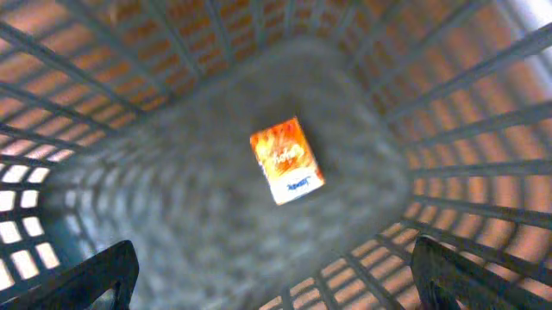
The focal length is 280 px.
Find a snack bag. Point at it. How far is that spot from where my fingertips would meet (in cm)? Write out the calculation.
Where the fingertips would meet: at (273, 254), depth ≈ 9.5 cm
Snack bag: at (280, 146), depth ≈ 27.7 cm
Forward = object depth - fingertip depth = 27.7 - 9.5 = 18.2 cm
Right of the fingertips ≈ 0.5 cm
Down from the fingertips ≈ -4.2 cm
Straight-line distance = √(forward² + right² + down²) = √(18.2² + 0.5² + (-4.2)²) = 18.7 cm
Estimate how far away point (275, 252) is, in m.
0.299
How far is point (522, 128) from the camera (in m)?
0.168
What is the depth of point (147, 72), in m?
0.237
